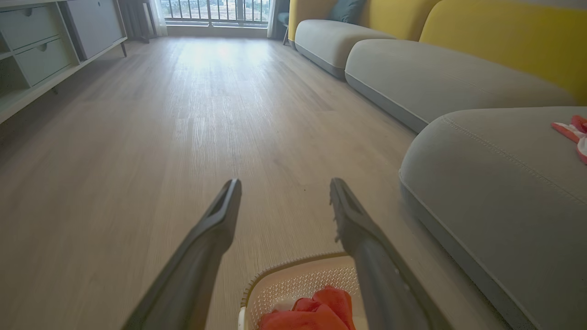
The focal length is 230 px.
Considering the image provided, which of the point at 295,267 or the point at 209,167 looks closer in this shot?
the point at 295,267

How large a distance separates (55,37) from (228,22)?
2.663 metres

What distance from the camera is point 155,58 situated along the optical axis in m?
2.126

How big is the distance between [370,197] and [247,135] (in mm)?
630

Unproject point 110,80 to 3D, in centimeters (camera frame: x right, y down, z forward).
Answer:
(-130.7, -56.9, 158.2)

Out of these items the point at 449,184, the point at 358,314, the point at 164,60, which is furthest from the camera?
the point at 164,60

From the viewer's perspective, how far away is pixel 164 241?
2.025 feet

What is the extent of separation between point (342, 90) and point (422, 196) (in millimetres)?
1247

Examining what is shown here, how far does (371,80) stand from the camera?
1.446 metres

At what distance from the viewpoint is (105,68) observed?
179.4cm

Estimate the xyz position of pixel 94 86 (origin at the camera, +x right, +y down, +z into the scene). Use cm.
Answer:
(-133.4, -49.1, 147.8)

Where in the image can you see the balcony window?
(215, 11)

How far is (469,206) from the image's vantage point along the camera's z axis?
0.502 meters

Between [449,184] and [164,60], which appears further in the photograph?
[164,60]

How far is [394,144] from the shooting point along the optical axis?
111.5 centimetres

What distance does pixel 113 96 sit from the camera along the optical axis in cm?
136.8

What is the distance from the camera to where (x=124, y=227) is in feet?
2.106

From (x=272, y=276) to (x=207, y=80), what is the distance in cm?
163.2
